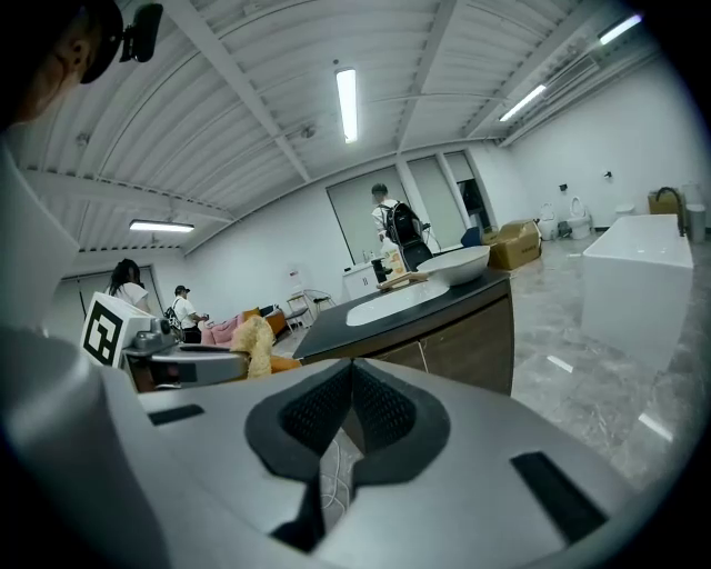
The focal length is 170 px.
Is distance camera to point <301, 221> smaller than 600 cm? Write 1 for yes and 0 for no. 1
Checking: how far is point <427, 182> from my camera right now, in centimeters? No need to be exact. 320 cm.
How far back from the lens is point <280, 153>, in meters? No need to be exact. 2.15 m.
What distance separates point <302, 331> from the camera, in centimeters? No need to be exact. 304 cm.
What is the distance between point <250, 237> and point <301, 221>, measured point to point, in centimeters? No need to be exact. 124 cm.
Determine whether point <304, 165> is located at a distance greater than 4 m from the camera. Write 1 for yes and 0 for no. 0
